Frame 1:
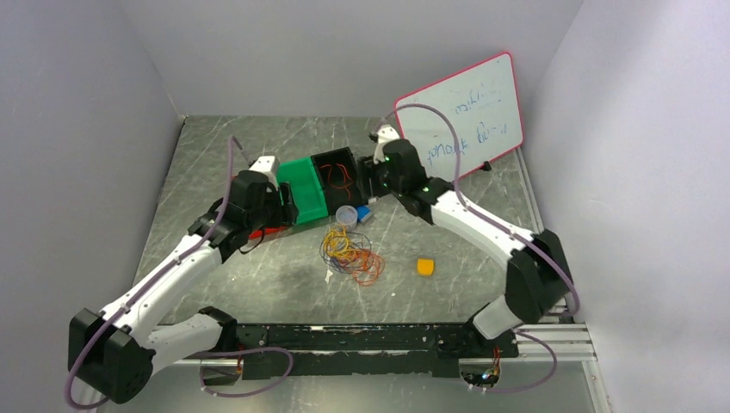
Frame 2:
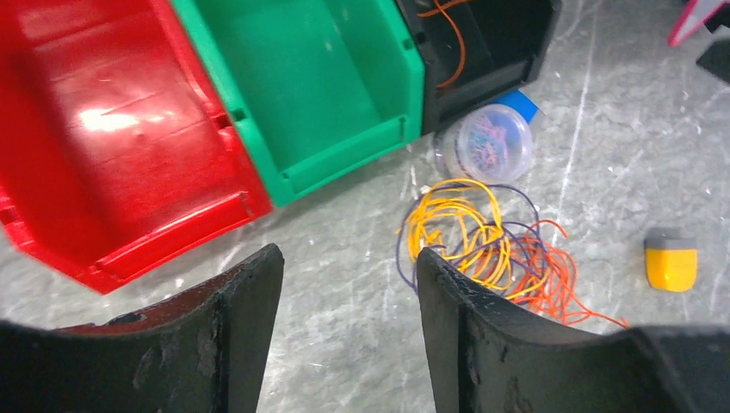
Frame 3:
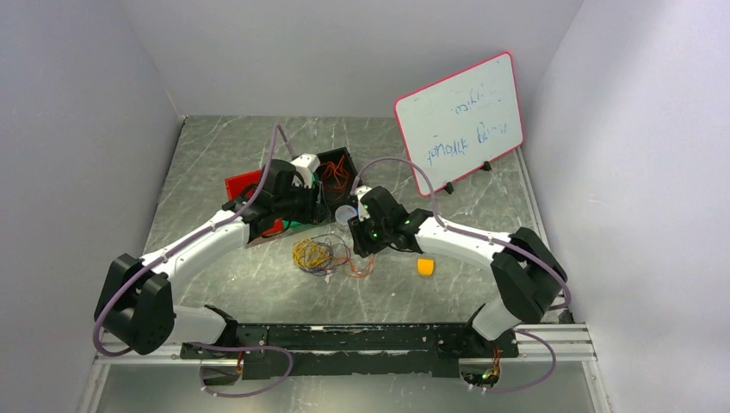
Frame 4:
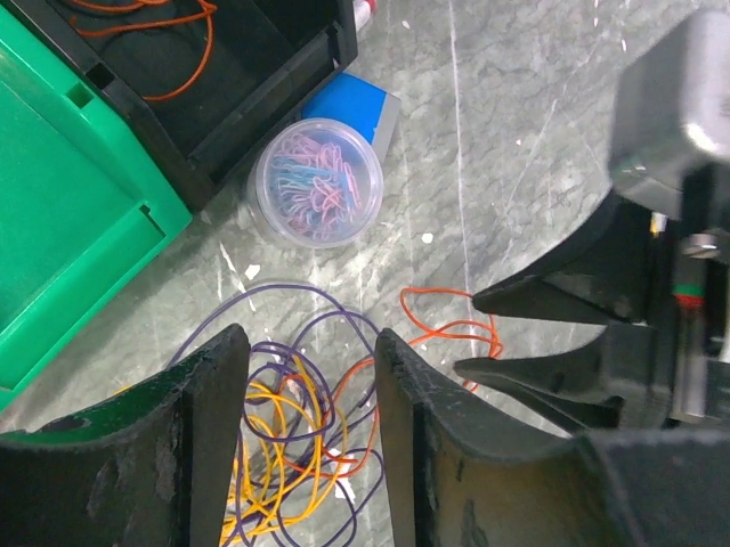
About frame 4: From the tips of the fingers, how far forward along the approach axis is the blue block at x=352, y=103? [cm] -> The axial distance from the jaws to the blue block at x=352, y=103 is 15.8 centimetres.
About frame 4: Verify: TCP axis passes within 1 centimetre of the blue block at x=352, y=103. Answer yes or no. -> No.
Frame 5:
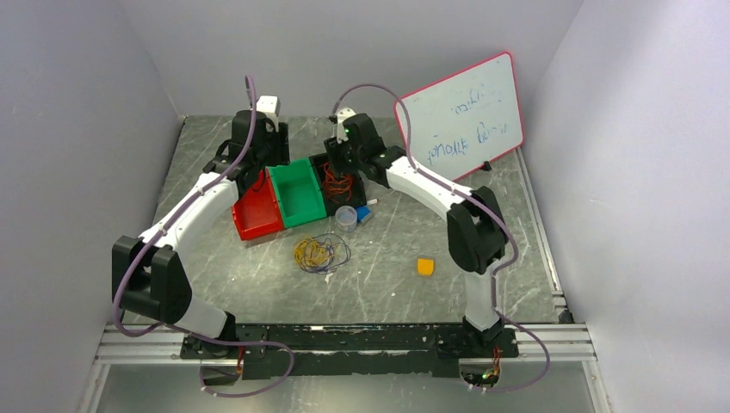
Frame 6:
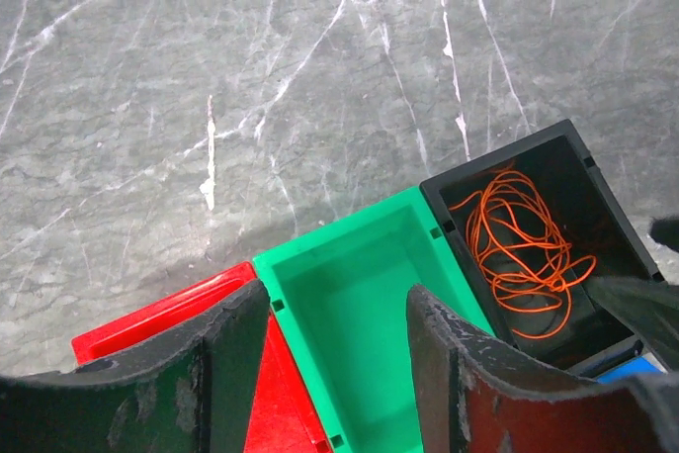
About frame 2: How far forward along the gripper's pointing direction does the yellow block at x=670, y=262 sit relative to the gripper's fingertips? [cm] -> Depth-wise, along the approach, the yellow block at x=670, y=262 lies in front of the fingers by 10.8 centimetres.
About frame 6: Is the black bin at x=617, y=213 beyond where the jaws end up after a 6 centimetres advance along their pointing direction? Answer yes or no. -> Yes.
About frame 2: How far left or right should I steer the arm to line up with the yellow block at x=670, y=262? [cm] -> Lining my fingers up with the yellow block at x=670, y=262 takes a sideways move of 30.5 centimetres to the right.
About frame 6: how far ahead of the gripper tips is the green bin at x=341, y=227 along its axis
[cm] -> Counting only the direction the gripper points, the green bin at x=341, y=227 is ahead of the jaw tips by 10.0 centimetres.
